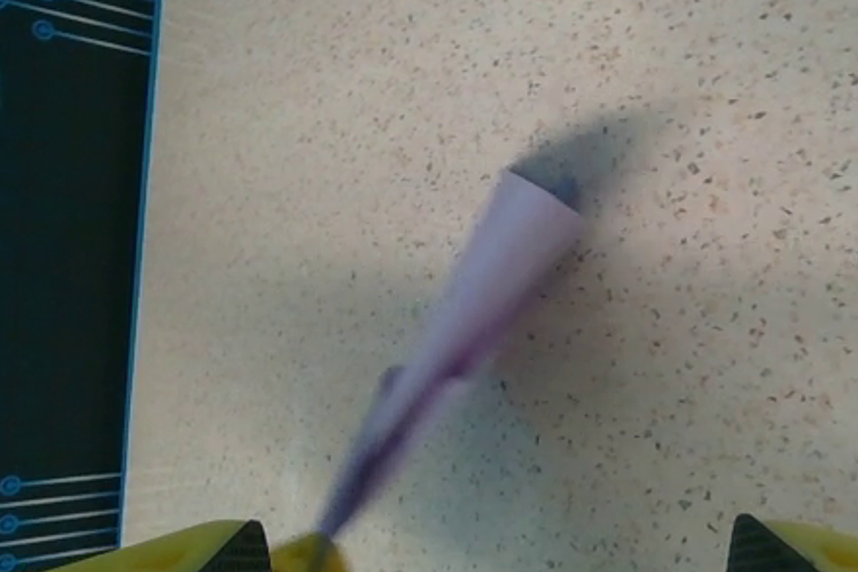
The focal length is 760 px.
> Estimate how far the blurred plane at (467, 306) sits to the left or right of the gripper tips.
That's 0.4 in left.
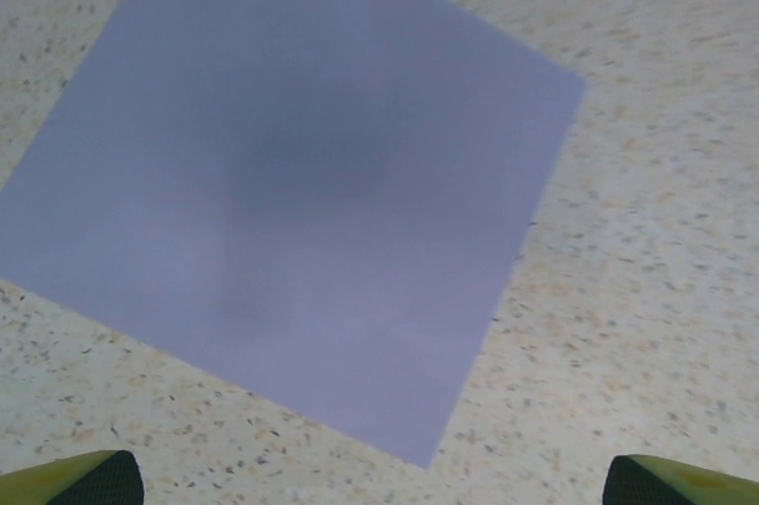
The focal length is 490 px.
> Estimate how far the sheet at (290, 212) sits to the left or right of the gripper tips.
That's 1.4 in left.
